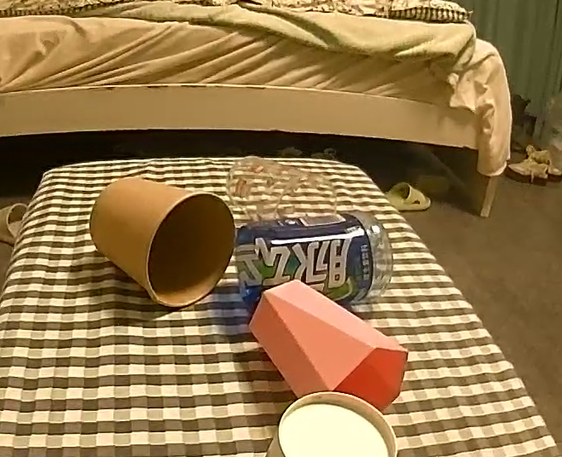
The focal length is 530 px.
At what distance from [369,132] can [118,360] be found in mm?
1389

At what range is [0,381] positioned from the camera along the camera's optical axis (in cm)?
28.9

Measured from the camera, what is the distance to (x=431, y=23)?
5.014 feet

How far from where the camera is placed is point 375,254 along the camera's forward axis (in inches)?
15.14

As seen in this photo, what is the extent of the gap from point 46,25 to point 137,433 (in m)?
1.371

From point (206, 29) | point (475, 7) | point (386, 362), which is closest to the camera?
point (386, 362)

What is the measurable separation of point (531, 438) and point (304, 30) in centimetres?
132.2

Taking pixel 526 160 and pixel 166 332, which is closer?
pixel 166 332

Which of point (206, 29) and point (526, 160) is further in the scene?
point (526, 160)

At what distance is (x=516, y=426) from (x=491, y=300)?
3.773 feet

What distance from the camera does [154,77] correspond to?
141.7 cm

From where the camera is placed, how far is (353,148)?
190.9 centimetres

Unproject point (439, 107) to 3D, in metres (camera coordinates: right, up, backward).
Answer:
(0.523, 0.388, -1.605)

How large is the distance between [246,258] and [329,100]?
4.043ft

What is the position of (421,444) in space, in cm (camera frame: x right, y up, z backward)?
(9.6, -12.8, -30.5)

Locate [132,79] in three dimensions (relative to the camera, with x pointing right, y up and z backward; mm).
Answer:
(-395, 429, -1407)

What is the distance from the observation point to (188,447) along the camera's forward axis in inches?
10.87

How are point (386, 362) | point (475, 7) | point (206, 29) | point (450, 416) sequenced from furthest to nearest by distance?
point (475, 7), point (206, 29), point (450, 416), point (386, 362)

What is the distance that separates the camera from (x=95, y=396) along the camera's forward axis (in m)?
0.297

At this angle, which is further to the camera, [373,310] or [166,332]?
[373,310]

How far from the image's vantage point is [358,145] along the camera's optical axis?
75.97 inches

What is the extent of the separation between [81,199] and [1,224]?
1004 mm

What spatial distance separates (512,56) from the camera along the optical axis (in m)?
3.175
